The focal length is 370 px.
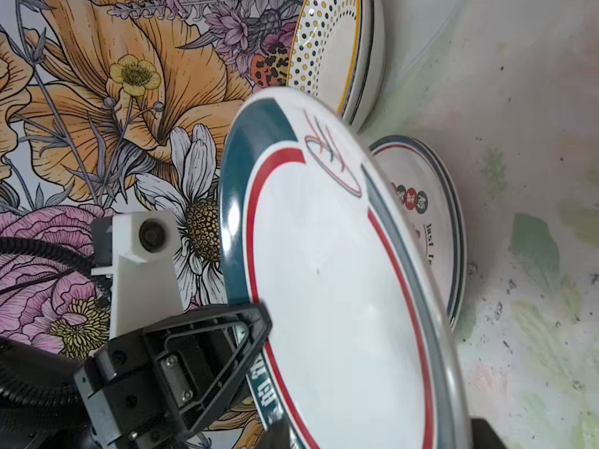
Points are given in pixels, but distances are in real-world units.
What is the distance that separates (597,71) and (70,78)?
2.224ft

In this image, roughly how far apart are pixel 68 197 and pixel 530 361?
649 mm

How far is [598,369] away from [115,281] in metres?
0.29

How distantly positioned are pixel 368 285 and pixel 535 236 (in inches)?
5.65

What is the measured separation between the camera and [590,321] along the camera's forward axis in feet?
0.57

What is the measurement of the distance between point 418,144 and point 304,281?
160 mm

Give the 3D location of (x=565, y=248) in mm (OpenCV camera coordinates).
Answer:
(155, 14, 188)

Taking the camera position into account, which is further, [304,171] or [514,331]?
[514,331]

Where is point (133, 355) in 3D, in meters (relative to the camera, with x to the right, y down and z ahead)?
(-0.089, 0.068, 0.229)

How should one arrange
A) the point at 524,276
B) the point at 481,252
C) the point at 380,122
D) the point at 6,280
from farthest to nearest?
1. the point at 6,280
2. the point at 380,122
3. the point at 481,252
4. the point at 524,276

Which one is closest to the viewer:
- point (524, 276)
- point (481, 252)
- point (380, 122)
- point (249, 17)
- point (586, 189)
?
point (586, 189)

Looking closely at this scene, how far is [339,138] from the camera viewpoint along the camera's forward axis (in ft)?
0.32

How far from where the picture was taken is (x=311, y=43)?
0.50 meters

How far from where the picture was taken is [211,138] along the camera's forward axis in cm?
69.0

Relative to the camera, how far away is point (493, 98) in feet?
0.81

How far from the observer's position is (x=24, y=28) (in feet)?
2.01

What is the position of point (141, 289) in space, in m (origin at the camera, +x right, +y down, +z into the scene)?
(-0.098, 0.040, 0.266)

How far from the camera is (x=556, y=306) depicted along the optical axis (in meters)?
0.19

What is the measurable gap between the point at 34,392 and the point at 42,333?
415mm

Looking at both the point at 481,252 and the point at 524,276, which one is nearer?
the point at 524,276

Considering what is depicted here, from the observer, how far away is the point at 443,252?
0.870 feet

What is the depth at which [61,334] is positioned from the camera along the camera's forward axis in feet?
2.09

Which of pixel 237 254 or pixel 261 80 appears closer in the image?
pixel 237 254
